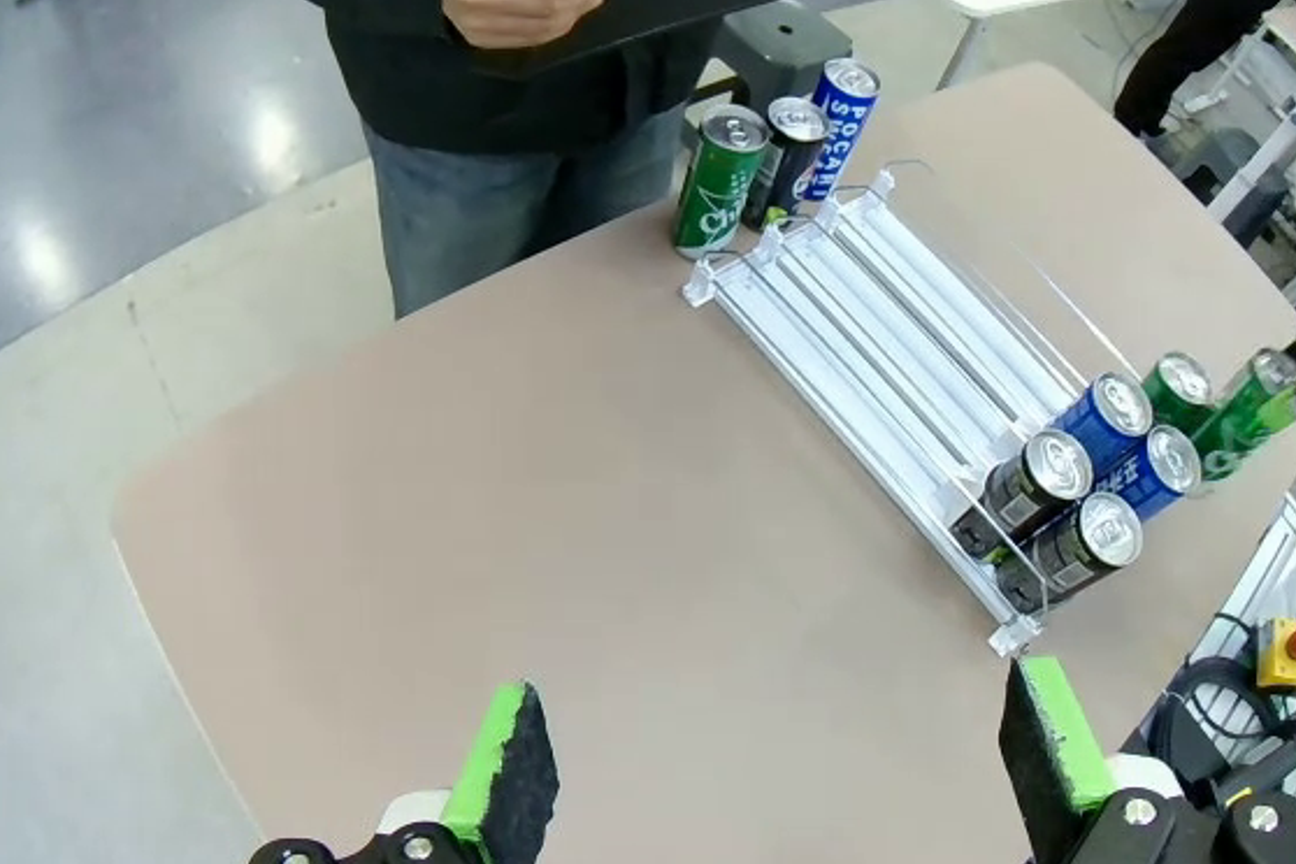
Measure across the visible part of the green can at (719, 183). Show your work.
Real size ≈ 4.6 cm
Edges: (689, 174), (747, 192)
Apparent size = √((747 - 689)² + (192 - 174)²) = 61 px
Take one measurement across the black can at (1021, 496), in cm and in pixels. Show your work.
Real size ≈ 4.9 cm
Edges: (998, 465), (1041, 523)
Apparent size = √((1041 - 998)² + (523 - 465)²) = 72 px
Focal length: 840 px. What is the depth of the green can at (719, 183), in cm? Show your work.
Distance from the camera = focal length × real size / apparent size = 840 × 4.6 / 61 = 63.3 cm
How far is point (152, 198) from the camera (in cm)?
159.8
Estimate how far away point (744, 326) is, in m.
0.665
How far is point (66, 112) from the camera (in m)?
1.651
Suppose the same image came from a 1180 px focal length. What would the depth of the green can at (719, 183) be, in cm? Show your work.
Distance from the camera = focal length × real size / apparent size = 1180 × 4.6 / 61 = 89.0 cm
